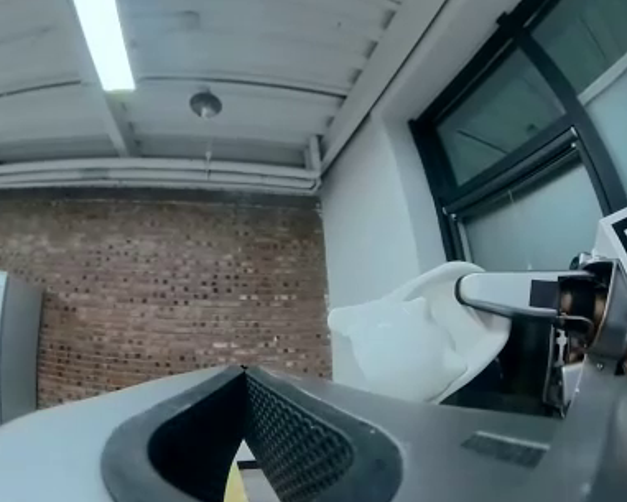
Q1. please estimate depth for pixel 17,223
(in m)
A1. 1.248 meters

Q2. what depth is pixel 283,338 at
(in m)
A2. 2.048 meters

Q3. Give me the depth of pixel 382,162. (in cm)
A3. 164.3 centimeters

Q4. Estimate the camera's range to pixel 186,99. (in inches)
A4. 58.1 inches

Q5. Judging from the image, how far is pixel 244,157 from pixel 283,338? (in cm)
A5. 168.7 centimeters

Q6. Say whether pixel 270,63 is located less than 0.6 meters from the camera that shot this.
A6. no

